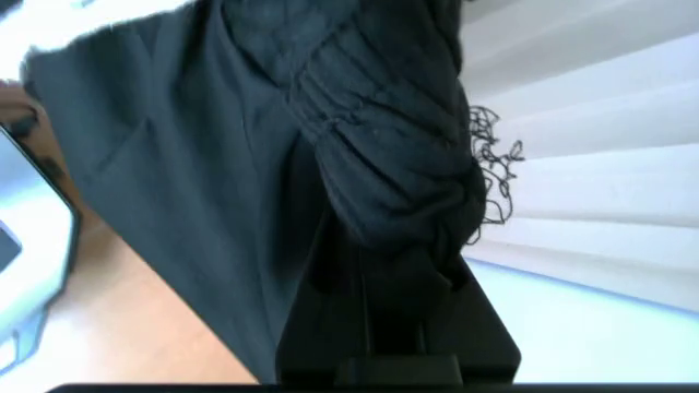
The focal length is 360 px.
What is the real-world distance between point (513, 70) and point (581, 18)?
7.38 inches

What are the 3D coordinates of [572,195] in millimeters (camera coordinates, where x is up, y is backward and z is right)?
(7, -849, 548)

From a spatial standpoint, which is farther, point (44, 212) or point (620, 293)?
point (620, 293)

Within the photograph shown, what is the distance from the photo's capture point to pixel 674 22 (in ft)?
1.719

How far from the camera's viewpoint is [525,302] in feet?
3.434

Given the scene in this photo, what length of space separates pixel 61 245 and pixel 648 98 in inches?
43.45

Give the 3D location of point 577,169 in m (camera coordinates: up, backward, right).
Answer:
(0.067, -0.799, 0.526)

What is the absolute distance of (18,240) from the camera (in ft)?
2.101

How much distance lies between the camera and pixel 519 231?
3.507ft

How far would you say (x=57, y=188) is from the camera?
0.667 m

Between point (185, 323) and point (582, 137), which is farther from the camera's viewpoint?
point (185, 323)

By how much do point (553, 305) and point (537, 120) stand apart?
0.533 metres

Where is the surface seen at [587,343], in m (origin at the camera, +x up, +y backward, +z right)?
(-0.356, -0.865, 0.594)

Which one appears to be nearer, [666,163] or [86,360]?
[666,163]

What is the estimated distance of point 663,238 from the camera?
0.742 metres

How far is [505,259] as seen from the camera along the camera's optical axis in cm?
119.2

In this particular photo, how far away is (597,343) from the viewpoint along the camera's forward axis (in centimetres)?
85.2

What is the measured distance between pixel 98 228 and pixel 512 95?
1.084 m

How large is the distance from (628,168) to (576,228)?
23.8 centimetres

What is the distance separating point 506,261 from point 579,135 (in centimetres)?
56.5

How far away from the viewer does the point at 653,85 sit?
591mm
